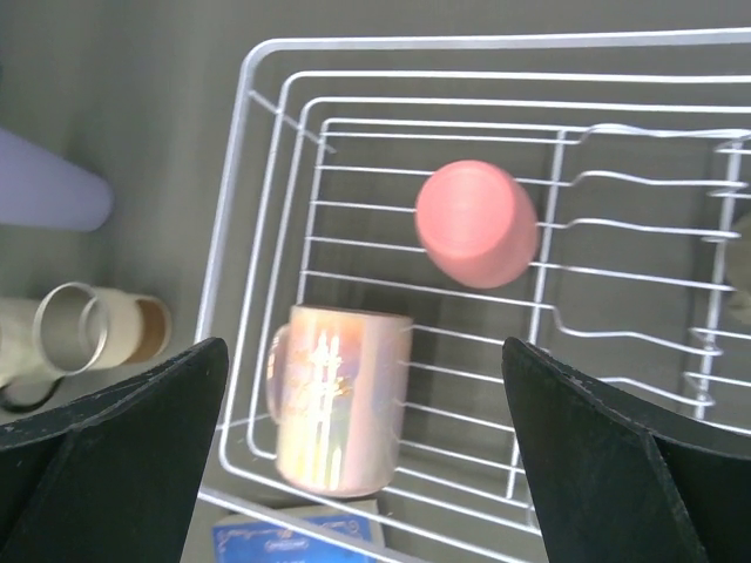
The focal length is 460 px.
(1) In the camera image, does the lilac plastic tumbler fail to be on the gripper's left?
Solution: no
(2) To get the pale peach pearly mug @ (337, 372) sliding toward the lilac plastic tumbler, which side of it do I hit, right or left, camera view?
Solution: right
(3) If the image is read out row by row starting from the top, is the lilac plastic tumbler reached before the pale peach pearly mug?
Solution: yes
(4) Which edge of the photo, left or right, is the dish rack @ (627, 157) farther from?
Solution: left
